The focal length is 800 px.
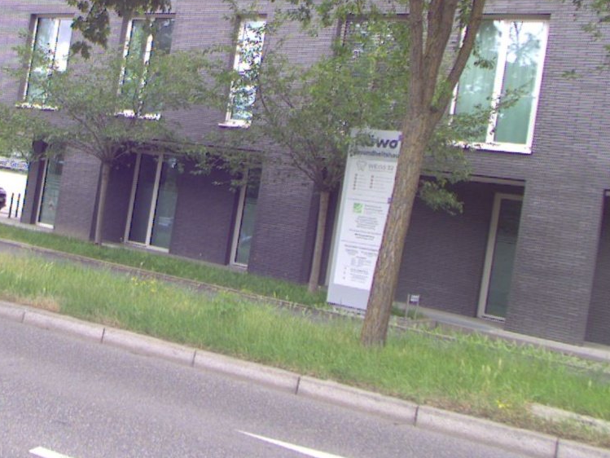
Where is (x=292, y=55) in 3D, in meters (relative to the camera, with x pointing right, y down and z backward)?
(-0.33, -3.96, -19.39)

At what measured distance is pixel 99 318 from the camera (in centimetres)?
810

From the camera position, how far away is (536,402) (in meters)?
7.75

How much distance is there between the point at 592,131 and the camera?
16.9 metres

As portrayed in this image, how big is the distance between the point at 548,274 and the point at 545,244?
0.56 m

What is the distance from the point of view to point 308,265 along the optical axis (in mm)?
19287

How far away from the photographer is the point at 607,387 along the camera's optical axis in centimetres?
942

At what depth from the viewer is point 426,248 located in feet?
63.8

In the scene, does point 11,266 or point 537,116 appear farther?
point 537,116

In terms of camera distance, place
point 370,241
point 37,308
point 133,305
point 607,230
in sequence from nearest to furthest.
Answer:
point 37,308
point 133,305
point 370,241
point 607,230

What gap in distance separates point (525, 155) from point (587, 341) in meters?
3.84

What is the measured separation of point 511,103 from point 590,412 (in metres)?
8.44

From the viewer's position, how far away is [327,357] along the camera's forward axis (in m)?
7.72

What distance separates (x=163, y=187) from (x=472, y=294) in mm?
9908

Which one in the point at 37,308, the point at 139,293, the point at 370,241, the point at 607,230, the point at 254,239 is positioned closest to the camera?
the point at 37,308

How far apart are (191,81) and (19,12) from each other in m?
8.84

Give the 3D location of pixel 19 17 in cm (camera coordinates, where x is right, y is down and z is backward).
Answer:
(-853, -614, -2292)

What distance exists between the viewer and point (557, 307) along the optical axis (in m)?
17.0

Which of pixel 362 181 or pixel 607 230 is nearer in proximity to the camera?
pixel 362 181

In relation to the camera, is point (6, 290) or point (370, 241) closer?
point (6, 290)

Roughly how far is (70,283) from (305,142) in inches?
296

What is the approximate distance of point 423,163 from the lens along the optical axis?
359 inches

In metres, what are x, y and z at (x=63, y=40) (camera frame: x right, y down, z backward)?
(-8.09, -6.12, -25.95)
